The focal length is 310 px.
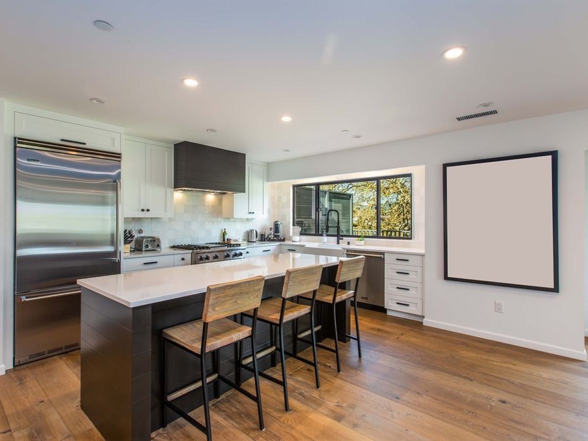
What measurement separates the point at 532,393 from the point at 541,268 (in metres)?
1.30

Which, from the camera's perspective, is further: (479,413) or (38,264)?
(38,264)

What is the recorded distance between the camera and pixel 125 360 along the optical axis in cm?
164

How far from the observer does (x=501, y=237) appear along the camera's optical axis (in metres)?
3.43

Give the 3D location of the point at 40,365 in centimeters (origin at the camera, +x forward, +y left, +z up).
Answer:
(273, 227, -130)

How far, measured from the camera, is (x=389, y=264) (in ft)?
14.0

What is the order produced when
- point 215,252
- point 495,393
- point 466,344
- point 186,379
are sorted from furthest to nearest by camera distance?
point 215,252 → point 466,344 → point 495,393 → point 186,379

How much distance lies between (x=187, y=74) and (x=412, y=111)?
2.08 metres

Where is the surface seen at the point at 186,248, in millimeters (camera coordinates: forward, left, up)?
(4290, 1489, -384)

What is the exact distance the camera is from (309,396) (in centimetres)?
229

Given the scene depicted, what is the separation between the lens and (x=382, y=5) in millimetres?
1558

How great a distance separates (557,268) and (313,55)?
3075 millimetres

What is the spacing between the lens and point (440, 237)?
3832 millimetres

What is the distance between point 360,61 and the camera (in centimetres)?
210

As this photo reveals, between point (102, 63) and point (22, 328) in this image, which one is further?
point (22, 328)

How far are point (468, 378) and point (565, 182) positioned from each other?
2104 millimetres

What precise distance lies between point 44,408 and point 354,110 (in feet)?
11.1

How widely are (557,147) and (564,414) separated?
2.37 m

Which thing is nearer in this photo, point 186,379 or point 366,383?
point 186,379

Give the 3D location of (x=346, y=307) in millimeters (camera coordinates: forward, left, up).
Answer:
(3368, -559, -930)

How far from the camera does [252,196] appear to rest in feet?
18.0

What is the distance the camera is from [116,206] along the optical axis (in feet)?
10.7

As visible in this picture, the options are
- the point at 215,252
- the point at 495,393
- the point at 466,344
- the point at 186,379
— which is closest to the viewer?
the point at 186,379
